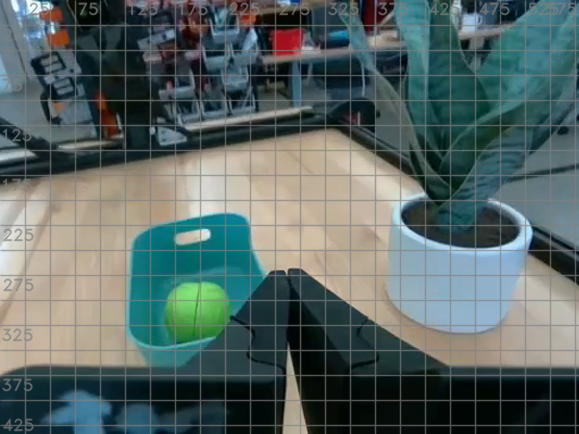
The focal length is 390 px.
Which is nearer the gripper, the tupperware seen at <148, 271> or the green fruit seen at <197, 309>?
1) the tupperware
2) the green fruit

2)

